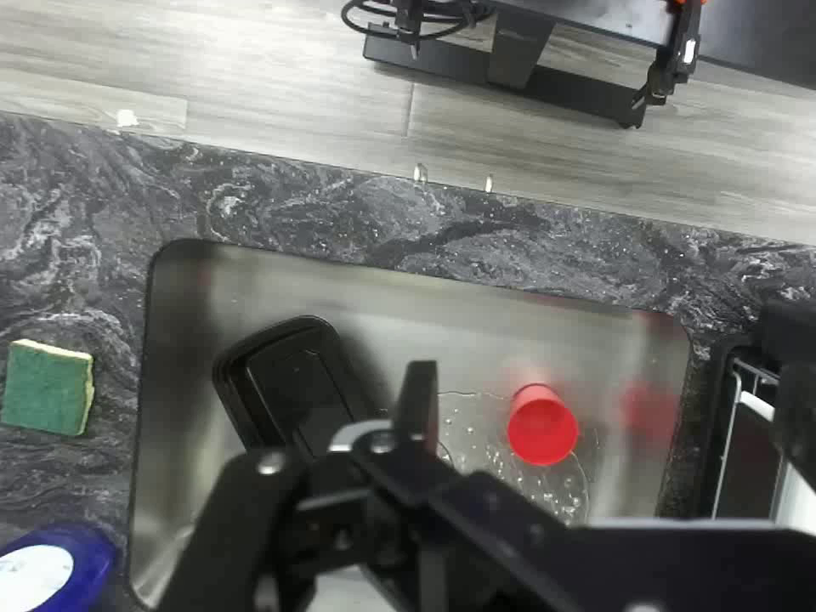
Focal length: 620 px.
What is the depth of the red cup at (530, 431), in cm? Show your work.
Physical span ≈ 7.5 cm
Opposite edges: (511, 447), (564, 406)
Apparent span = √((564 − 511)² + (447 − 406)²) = 67 px
Distance = focal length × physical span ÷ apparent span = 620 × 7.5 ÷ 67 = 69.4 cm
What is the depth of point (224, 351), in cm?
68.7
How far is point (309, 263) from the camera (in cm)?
71.2
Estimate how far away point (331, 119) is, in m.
1.39
